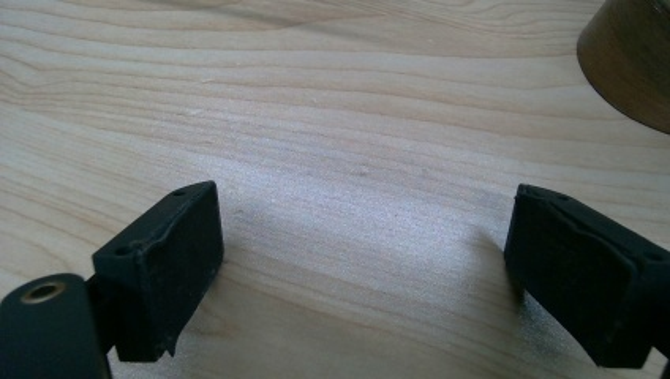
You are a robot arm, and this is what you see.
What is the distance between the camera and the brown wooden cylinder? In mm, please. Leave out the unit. 118
